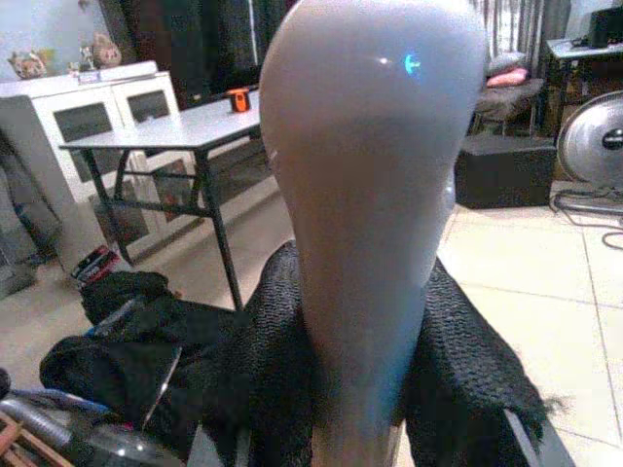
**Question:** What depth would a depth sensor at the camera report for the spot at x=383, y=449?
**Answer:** Looks like 3.2 in.

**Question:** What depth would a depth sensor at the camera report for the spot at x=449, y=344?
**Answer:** Looks like 2.5 in.

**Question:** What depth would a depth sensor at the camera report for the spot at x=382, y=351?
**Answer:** Looks like 2.4 in.

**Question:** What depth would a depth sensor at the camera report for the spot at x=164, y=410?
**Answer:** Looks like 30.3 in.

